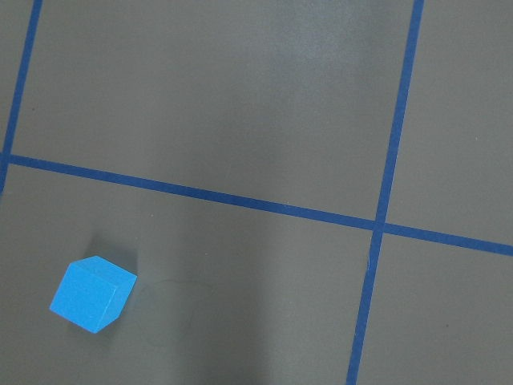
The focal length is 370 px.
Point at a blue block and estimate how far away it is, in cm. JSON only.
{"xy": [94, 288], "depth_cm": 33.6}
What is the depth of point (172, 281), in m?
0.383
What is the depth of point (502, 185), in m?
0.363
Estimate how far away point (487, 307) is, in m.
0.360
